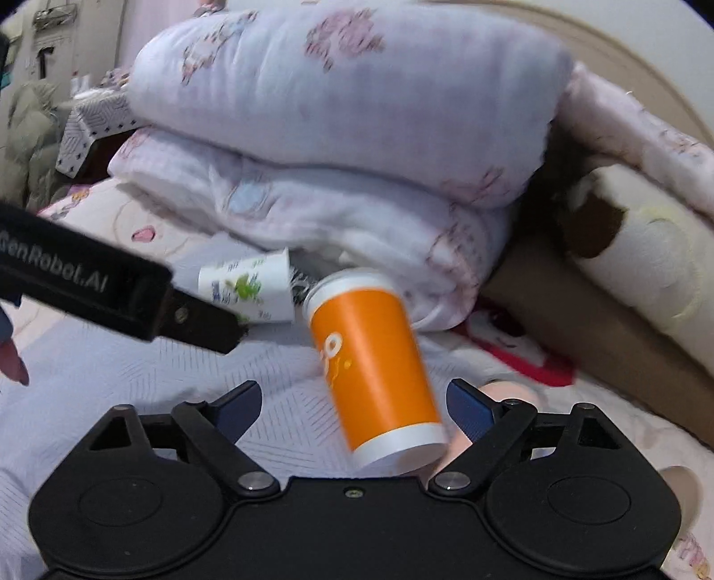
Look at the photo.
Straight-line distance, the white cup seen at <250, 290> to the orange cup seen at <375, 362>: twelve centimetres.
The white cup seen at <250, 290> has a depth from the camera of twenty-six centimetres.
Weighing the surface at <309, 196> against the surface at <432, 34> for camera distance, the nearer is the surface at <432, 34>.
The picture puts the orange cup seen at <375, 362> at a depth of twenty-one centimetres.
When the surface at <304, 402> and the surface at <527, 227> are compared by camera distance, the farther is the surface at <527, 227>.
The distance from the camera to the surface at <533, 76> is nineteen centimetres.
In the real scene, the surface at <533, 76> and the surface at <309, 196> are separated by twenty-five centimetres, point to point.
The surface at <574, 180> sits thirty-three centimetres from the camera.
